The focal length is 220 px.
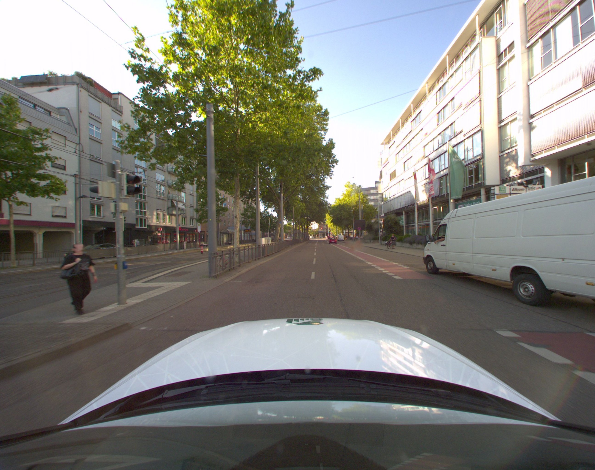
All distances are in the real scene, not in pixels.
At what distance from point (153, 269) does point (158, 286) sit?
209 inches

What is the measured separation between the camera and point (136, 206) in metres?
39.2

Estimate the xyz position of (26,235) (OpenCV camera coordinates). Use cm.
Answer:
(-3392, 23, 2741)

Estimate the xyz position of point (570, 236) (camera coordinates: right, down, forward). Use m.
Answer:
(5.00, 0.04, 4.14)

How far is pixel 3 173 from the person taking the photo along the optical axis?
12.8 m

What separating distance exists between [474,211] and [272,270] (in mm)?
7725

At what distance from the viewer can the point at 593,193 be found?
390 cm

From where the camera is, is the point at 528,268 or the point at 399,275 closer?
the point at 528,268

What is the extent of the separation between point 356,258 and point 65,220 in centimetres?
3340

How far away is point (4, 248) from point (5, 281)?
3057cm

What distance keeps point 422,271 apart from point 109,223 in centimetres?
3936

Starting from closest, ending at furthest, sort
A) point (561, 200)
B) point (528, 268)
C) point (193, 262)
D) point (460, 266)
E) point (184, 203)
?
point (561, 200)
point (528, 268)
point (460, 266)
point (193, 262)
point (184, 203)

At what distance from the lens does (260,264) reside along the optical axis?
12.4 metres

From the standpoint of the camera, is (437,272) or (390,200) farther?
(390,200)

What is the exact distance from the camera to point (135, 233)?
36481 millimetres

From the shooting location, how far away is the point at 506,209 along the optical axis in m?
5.63

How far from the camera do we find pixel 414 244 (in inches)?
938

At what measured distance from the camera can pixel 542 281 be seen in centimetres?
465

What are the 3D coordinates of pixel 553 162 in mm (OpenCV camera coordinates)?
(21073, -5866, 18615)

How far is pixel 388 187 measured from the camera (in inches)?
2146

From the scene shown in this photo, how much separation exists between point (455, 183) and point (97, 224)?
4200 cm

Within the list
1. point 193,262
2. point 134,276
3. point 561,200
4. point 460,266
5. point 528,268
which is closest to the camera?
point 561,200

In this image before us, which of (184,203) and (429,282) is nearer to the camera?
(429,282)
